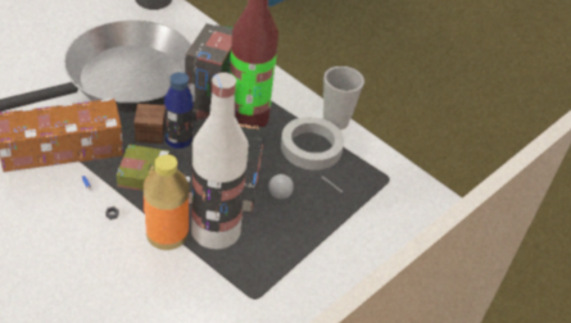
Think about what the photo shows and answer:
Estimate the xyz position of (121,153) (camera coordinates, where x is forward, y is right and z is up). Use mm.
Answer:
(1293, -274, 14)

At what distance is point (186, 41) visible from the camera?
1.463 meters

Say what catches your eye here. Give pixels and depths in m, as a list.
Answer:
- bottle [218,171]: 1.060 m
- box [58,135]: 1.225 m
- cup [339,99]: 1.336 m

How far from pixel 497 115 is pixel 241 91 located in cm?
138.8

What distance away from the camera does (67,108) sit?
1270 mm

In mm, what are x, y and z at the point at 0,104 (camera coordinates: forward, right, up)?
(1261, -466, 93)

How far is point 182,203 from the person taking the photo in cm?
111.3

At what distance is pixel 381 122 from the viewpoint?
240.9 centimetres

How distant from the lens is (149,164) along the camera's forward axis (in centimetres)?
125.3

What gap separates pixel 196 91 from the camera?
1.325 metres

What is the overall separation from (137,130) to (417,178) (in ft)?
1.578

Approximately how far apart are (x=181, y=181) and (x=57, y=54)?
0.523 meters

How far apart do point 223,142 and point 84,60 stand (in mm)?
529

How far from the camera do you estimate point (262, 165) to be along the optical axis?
1.315 metres

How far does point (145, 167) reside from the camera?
4.094 ft

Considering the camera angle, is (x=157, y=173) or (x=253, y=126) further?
(x=253, y=126)
